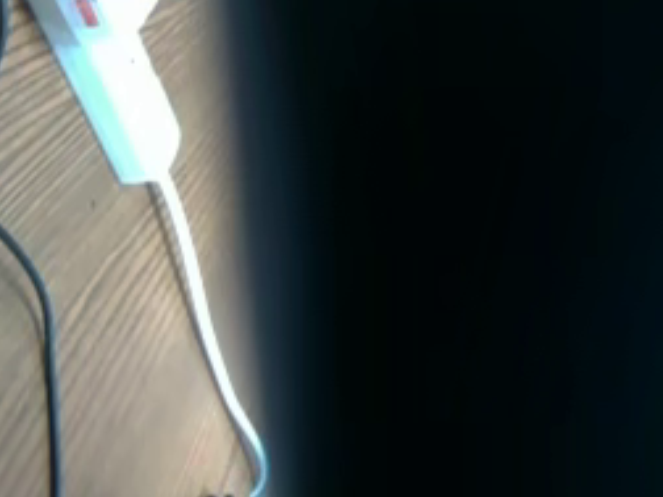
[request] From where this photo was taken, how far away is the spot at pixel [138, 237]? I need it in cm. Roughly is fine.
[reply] 59 cm
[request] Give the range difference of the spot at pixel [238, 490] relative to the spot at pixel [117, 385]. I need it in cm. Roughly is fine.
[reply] 15 cm
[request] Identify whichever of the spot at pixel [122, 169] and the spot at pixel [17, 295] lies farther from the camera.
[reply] the spot at pixel [122, 169]
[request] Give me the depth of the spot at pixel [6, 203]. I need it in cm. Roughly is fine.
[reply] 46 cm
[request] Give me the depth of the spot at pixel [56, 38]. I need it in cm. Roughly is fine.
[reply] 51 cm
